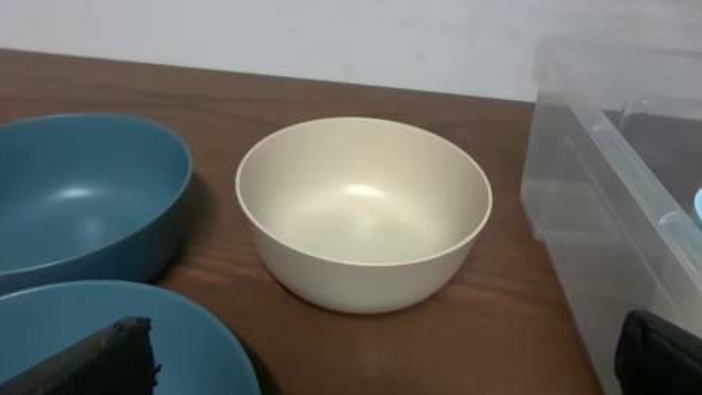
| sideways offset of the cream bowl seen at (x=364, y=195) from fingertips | 1.0 centimeters to the left. |
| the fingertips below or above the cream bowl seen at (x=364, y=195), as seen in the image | Below. |
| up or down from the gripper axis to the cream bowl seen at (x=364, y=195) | Down. |
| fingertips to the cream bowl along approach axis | 27.8 centimeters. |
